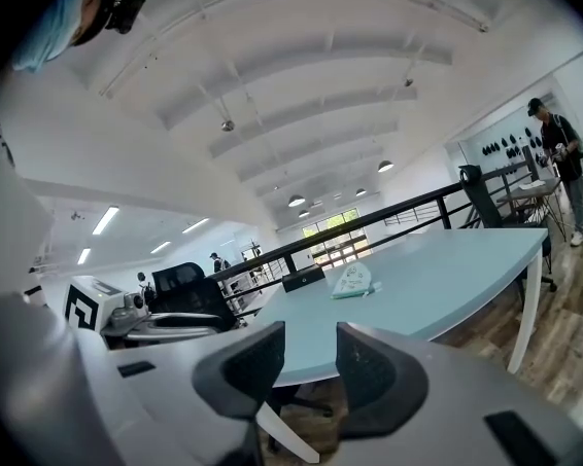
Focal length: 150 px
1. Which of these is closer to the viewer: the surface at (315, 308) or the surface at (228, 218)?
The surface at (315, 308)
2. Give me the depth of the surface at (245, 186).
4.94 metres
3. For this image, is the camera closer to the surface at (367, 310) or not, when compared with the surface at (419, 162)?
Yes
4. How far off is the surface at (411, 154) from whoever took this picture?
3.94 metres
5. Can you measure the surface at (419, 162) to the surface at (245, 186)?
5.70 metres
